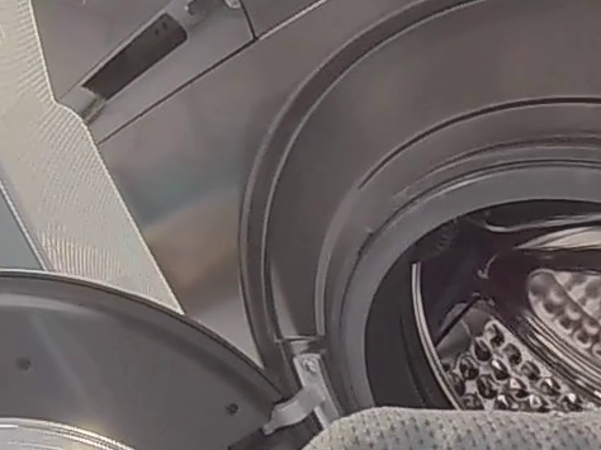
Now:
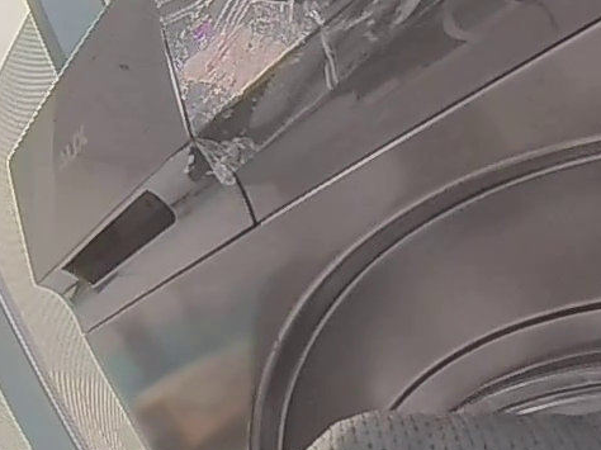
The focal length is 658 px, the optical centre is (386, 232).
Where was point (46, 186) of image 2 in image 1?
[66, 16]
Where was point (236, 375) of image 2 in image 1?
[231, 166]
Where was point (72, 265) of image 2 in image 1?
[91, 82]
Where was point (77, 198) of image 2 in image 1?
[99, 23]
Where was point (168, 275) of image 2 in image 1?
[180, 84]
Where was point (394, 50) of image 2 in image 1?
out of view
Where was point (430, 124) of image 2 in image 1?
out of view
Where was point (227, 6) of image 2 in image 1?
out of view
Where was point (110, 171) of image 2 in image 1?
out of view
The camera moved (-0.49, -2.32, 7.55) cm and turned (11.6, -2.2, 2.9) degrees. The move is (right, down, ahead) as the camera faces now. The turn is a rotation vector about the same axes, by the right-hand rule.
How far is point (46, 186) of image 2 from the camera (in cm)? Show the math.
In image 1: (66, 16)
Lens distortion: too large to triangulate
Depth by eye: about 34.6 cm
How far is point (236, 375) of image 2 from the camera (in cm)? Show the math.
In image 1: (231, 166)
Lens distortion: small
Without the rotation = (231, 166) rotated by (-11.6, 2.2, -2.9) degrees = (258, 307)
Shift in y = 307 - 375 = -68 px
Pixels from centre = 307 - 232 = 75 px
Depth = (focal length * move down - pixels from centre * move ahead) / shift = (658 * (-2.32) - 75 * 7.55) / (-68) = (-1526.56 - 566.25) / (-68) = -2092.81 / (-68) = 30.8 cm
